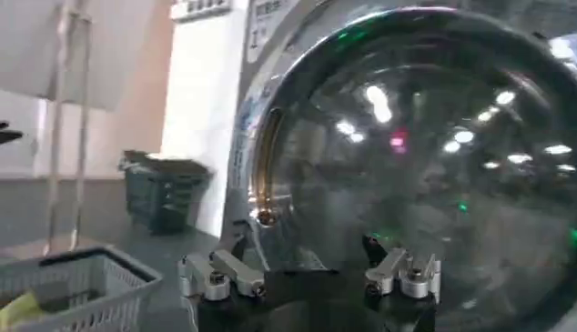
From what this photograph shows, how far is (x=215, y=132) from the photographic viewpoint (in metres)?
2.007

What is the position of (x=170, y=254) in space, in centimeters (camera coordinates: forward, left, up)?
(153.2, 60.1, -45.0)

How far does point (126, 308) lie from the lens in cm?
68.6

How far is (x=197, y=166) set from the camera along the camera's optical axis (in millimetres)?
1916

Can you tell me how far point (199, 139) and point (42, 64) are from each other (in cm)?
105.0

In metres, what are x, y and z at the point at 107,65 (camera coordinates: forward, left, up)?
(1.249, 0.743, 0.411)

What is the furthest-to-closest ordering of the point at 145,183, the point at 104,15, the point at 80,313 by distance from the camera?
1. the point at 145,183
2. the point at 104,15
3. the point at 80,313

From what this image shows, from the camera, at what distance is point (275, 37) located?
552 mm

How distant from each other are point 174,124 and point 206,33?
690 millimetres

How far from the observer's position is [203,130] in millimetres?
2076

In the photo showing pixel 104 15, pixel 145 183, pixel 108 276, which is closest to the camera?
pixel 108 276

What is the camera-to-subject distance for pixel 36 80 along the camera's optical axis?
3.575 ft

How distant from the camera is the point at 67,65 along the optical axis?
114.5cm

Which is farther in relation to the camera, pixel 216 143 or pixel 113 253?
pixel 216 143

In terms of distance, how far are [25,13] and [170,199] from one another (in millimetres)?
1063

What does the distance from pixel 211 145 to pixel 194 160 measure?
199 mm

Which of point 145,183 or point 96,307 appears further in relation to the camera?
point 145,183

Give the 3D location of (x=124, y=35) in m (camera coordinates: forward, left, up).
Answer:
(1.267, 0.684, 0.541)

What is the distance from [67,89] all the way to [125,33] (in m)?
0.325

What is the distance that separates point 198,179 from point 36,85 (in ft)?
3.082

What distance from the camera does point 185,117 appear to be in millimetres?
2197

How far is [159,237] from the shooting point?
176.8 centimetres

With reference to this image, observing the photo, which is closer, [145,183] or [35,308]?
[35,308]
